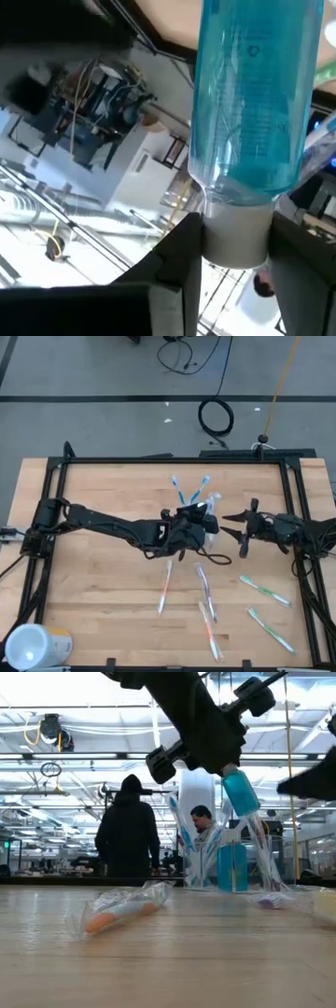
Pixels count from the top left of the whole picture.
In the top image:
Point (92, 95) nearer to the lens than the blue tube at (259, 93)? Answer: nope
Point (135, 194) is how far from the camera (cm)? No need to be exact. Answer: 491cm
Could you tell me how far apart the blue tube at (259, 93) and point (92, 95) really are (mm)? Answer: 4683mm
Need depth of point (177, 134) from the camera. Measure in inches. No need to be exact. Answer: 191in
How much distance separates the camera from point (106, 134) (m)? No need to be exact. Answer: 4.56m
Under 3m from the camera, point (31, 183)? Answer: nope
